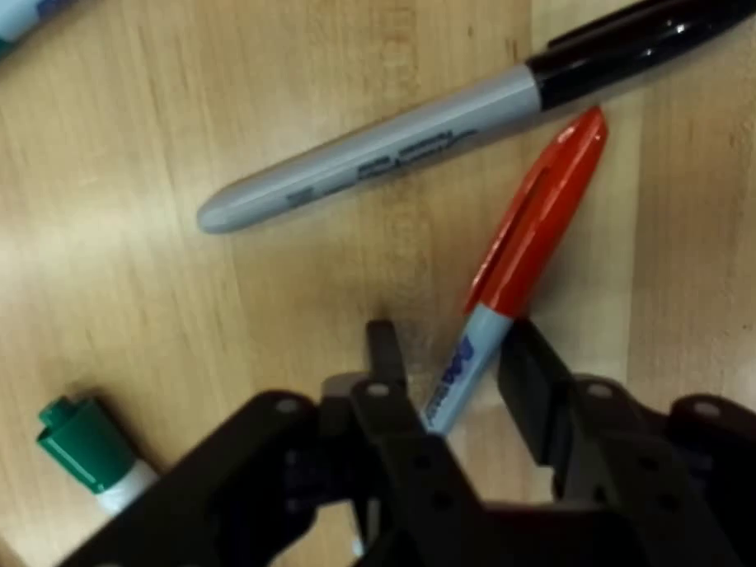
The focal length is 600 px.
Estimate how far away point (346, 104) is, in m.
0.146
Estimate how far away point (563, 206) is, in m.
0.145
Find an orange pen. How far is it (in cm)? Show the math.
Position in the image: (510, 284)
Edge pixels: (487, 255), (537, 280)
Apparent span = sqrt((537 - 487)^2 + (280 - 255)^2) = 56 px
Actual span ≈ 1.4 cm
Depth = focal length * actual span / apparent span = 600 * 1.4 / 56 = 15.0 cm
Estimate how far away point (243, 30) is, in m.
0.140
